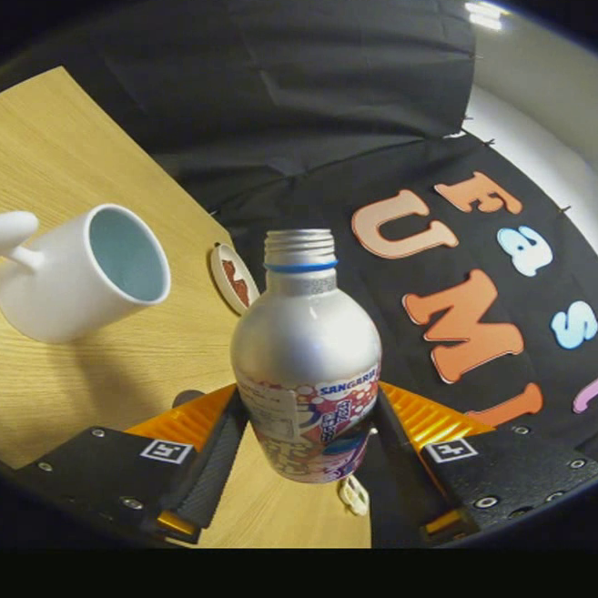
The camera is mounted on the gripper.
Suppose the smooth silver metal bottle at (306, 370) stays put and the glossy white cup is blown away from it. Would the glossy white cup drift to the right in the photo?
No
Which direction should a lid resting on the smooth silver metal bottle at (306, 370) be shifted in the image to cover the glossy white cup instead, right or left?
Left
